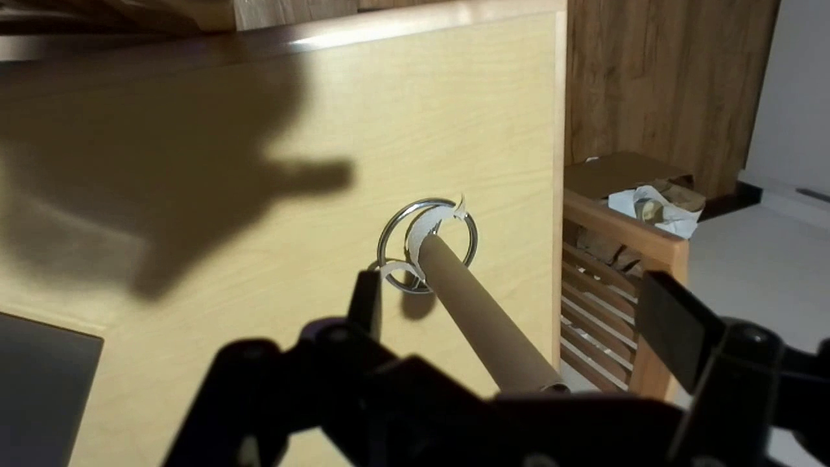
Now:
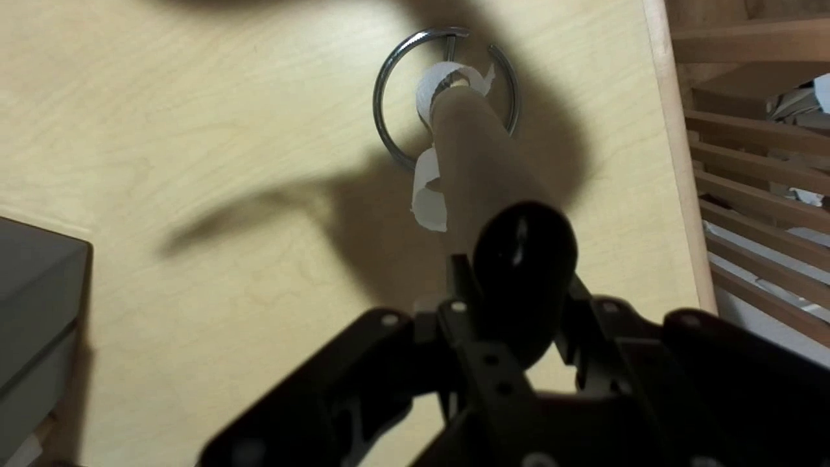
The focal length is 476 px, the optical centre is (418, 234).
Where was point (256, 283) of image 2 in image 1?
hidden
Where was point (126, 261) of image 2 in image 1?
[134, 352]
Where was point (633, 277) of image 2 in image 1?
hidden
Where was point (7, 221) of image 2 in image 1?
[20, 318]
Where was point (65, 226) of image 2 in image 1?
[82, 322]
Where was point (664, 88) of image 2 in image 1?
[555, 249]
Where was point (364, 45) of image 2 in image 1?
[381, 206]
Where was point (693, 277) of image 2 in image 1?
[551, 359]
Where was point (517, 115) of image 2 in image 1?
[471, 260]
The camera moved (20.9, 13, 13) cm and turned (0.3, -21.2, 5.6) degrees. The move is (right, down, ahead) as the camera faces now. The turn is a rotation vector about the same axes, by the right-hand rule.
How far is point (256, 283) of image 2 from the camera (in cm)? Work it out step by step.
In image 1: hidden, so can't triangulate
Estimated depth ≈ 50.5 cm
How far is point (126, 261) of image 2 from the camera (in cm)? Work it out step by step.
In image 1: (134, 352)
Lens distortion: small
Corrected for the turn = (134, 352) rotated by (-0.3, 21.2, -5.6) degrees = (348, 355)
Disparity in x = 348 - 126 = 222 px
Pixels from centre = 348 - 418 = -70 px
Depth = (focal length * move right - pixels from centre * move ahead) / disparity = (476 * 20.9 - (-70) * 13) / 222 = (9948.4 - (-910)) / 222 = 10858.4 / 222 = 48.9 cm
